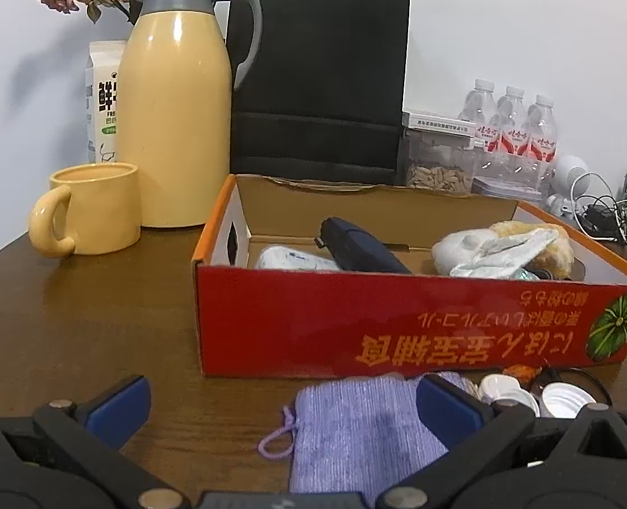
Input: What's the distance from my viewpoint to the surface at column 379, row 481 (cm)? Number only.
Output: 15.6
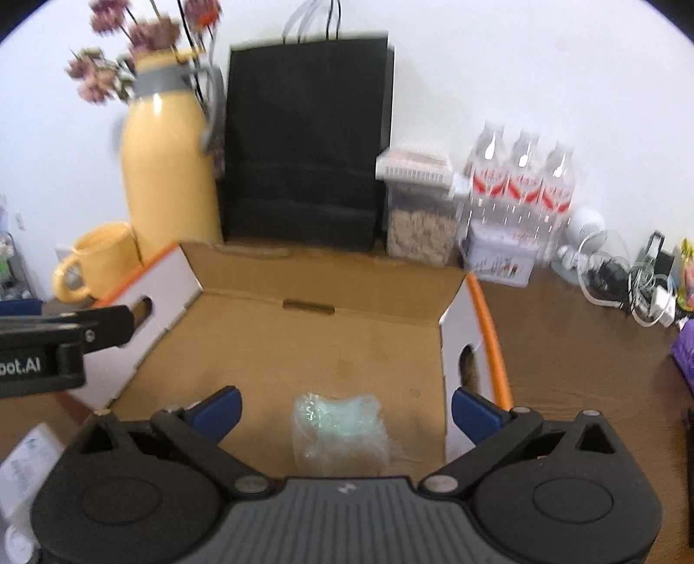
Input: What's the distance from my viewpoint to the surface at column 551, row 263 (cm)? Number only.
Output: 50.5
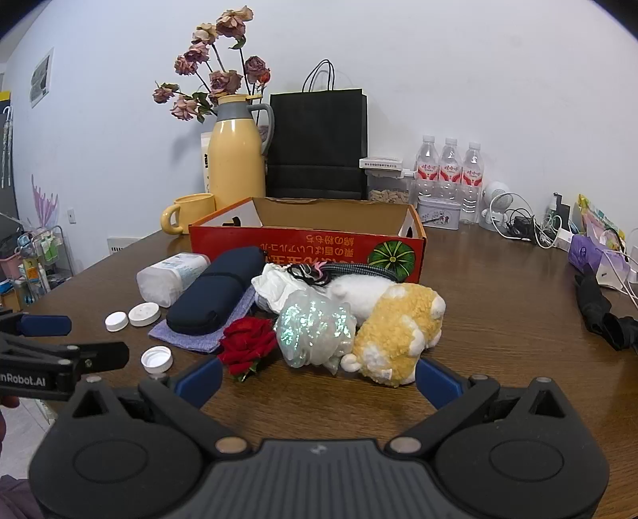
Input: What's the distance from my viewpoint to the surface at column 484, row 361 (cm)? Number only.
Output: 24.6
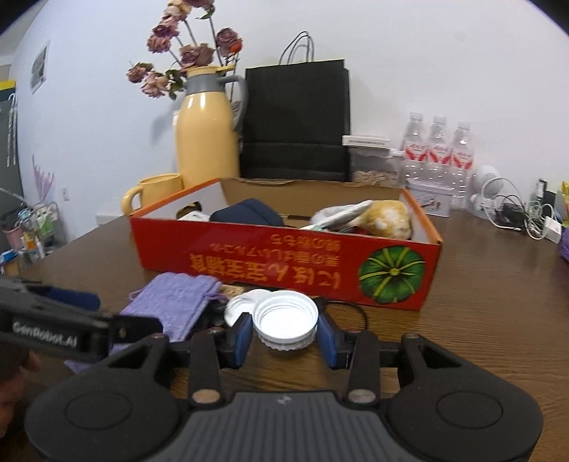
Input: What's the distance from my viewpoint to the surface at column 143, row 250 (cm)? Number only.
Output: 28.7
